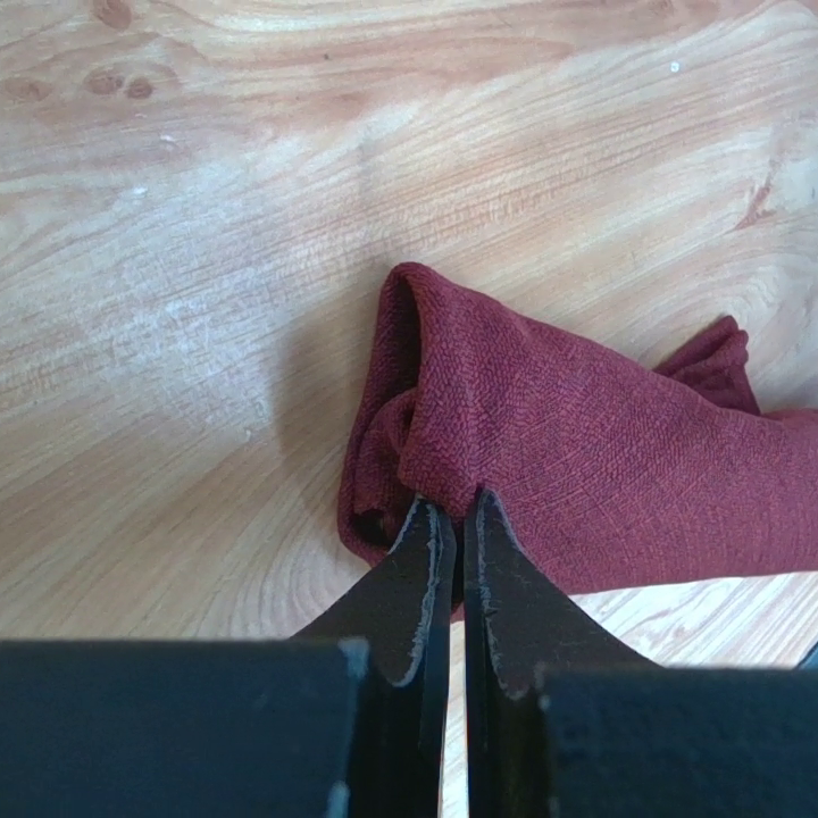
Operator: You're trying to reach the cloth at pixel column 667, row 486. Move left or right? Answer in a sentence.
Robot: The side of the gripper that the cloth at pixel column 667, row 486 is on is the right.
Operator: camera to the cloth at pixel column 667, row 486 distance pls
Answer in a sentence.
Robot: Looking through the camera, the cloth at pixel column 667, row 486 is about 17.9 centimetres away.
